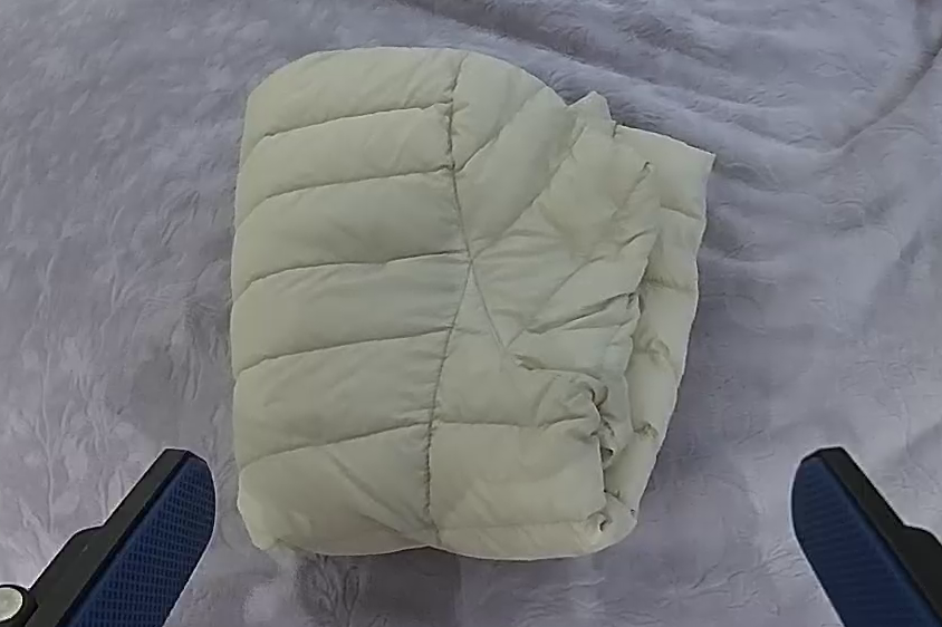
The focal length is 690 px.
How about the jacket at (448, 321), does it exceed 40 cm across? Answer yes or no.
No.
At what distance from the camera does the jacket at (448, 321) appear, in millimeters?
Roughly 301 mm.
